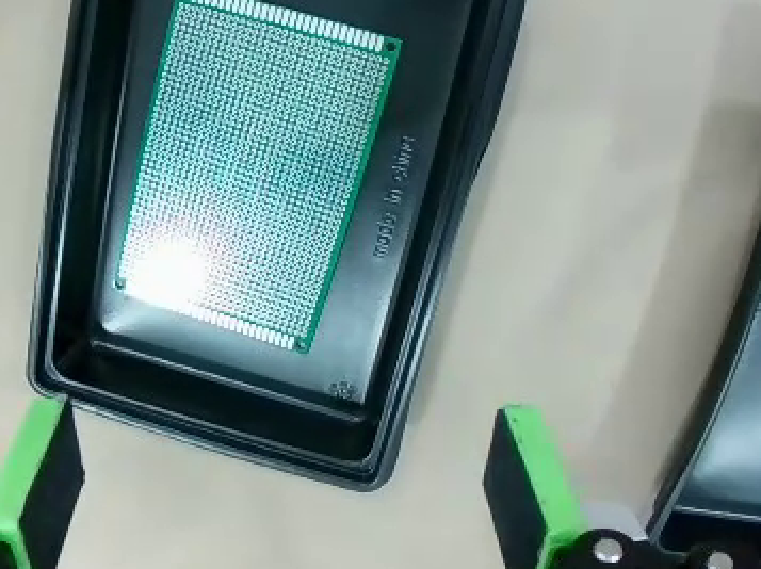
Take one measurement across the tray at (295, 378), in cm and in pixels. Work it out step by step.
Real span ≈ 13.3 cm
Opposite edges: (57, 136), (458, 217)
Span in pixels = √((458 − 57)² + (217 − 136)²) = 409 px
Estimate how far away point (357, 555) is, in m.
0.30
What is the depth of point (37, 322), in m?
0.27
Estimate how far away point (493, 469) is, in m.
0.13
